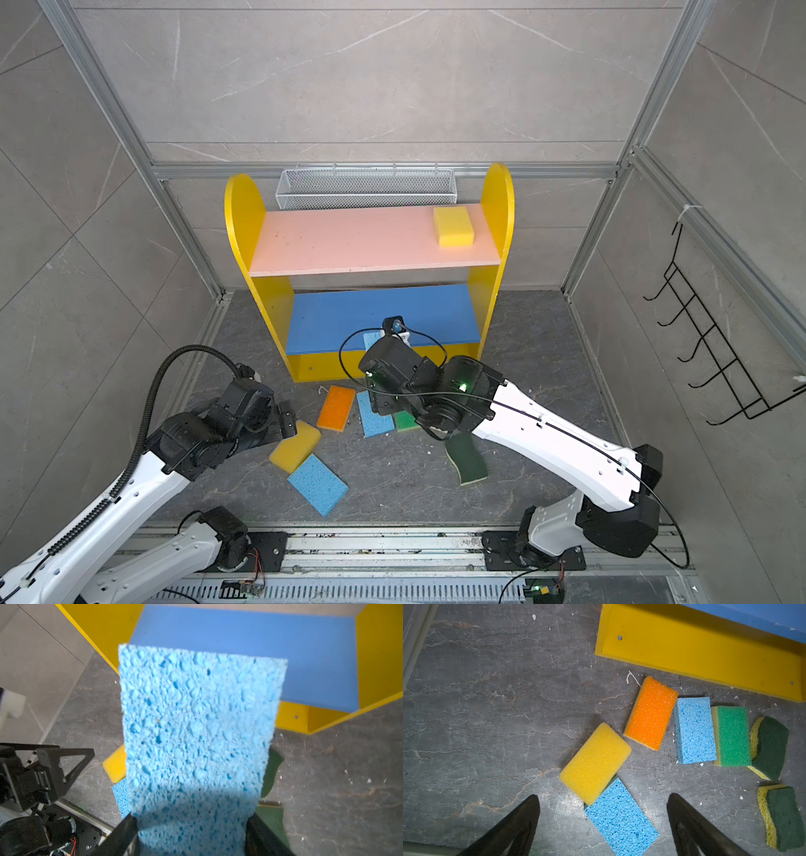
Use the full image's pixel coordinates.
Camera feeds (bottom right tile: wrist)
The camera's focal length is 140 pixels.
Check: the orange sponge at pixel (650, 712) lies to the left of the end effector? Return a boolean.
False
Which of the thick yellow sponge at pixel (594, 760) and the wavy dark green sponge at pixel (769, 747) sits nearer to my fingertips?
The thick yellow sponge.
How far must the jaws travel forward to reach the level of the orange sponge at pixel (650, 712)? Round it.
18 cm.
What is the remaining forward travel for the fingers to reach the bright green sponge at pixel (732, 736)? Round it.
18 cm.
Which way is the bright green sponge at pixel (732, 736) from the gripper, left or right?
Right.
